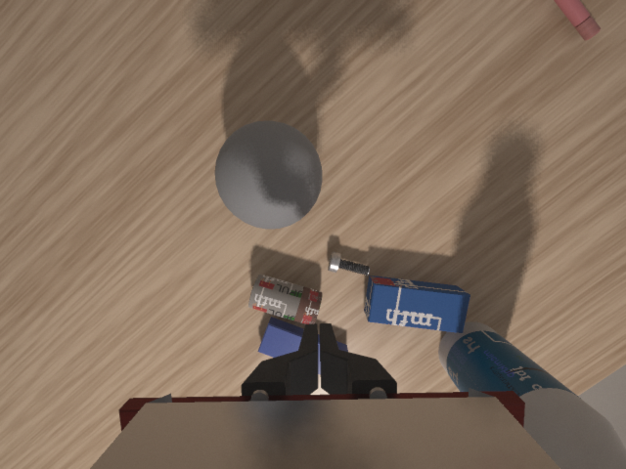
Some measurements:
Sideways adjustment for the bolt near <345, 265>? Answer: 0.8 inches right
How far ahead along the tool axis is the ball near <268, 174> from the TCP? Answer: 0.8 inches
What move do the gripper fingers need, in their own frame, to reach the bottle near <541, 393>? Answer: 4.5 inches right / 1.3 inches down / 0.3 inches forward
